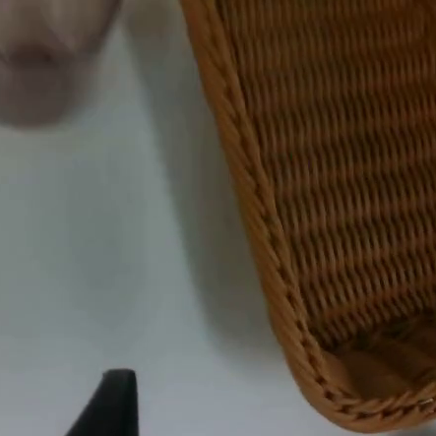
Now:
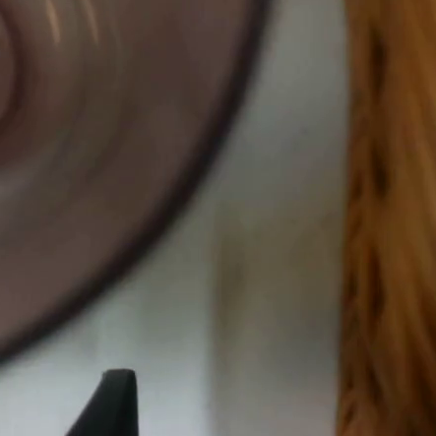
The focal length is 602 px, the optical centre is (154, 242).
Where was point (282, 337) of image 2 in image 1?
[203, 149]
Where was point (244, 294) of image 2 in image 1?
[179, 131]
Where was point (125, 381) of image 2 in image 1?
on the gripper
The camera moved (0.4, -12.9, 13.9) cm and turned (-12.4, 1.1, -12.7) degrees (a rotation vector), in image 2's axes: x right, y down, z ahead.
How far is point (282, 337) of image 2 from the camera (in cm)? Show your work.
Match in image 1: (203, 149)
Lens distortion: small
With the camera's turn undone = (203, 149) rotated by (12.4, -1.1, 12.7) degrees = (229, 23)
Parallax in y = 23 - 337 = -314 px
Pixels from centre = 23 - 242 = -219 px
Depth = (focal length * move down - pixels from centre * move ahead) / parallax = (602 * (-12.9) - (-219) * 13.9) / (-314) = (-7765.8 - (-3044.1)) / (-314) = -4721.7 / (-314) = 15.0 cm
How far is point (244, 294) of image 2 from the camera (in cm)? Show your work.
Match in image 1: (179, 131)
Lens distortion: small
With the camera's turn undone = (179, 131) rotated by (12.4, -1.1, 12.7) degrees = (209, -3)
Parallax in y = -3 - 294 = -297 px
Pixels from centre = -3 - 242 = -245 px
Depth = (focal length * move down - pixels from centre * move ahead) / parallax = (602 * (-12.9) - (-245) * 13.9) / (-297) = (-7765.8 - (-3405.5)) / (-297) = -4360.3 / (-297) = 14.7 cm
